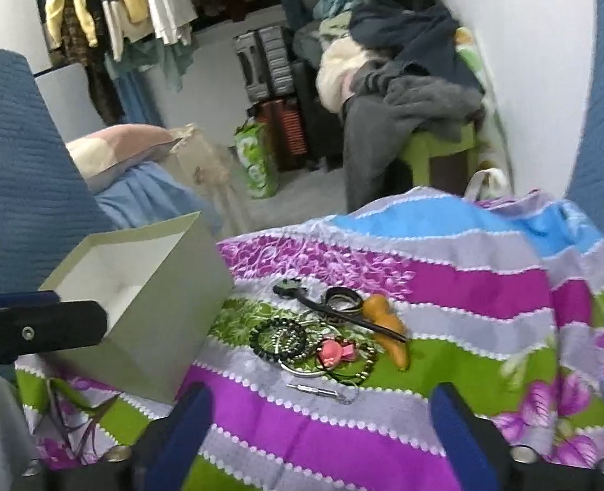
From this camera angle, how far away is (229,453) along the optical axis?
22.9cm

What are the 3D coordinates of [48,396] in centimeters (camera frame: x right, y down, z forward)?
(-29.7, 15.6, 27.1)

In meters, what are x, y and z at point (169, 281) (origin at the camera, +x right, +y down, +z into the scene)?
(-0.130, 0.032, 0.307)

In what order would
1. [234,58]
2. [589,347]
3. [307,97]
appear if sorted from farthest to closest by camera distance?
1. [234,58]
2. [307,97]
3. [589,347]

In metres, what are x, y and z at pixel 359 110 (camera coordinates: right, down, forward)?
(0.146, -0.363, 0.832)

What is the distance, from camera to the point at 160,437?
0.238 feet

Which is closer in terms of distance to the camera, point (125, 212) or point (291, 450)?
point (291, 450)

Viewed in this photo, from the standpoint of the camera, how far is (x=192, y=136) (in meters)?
0.91

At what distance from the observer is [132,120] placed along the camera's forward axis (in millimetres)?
2281

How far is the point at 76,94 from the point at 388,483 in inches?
113.32

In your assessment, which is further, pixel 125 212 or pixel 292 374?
pixel 125 212

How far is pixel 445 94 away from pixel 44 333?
0.80 m

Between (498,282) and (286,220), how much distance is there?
1207 mm

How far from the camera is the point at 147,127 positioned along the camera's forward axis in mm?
694

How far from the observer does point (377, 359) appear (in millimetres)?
288

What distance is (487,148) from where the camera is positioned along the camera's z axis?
30.92 inches

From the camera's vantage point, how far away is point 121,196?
60.8cm

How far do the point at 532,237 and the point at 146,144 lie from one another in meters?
0.75

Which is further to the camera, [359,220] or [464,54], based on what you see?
[464,54]

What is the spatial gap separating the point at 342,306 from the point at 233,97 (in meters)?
2.30

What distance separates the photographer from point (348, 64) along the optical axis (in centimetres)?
115.6

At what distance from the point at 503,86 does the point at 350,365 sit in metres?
0.84

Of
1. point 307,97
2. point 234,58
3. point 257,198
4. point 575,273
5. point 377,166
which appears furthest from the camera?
point 234,58
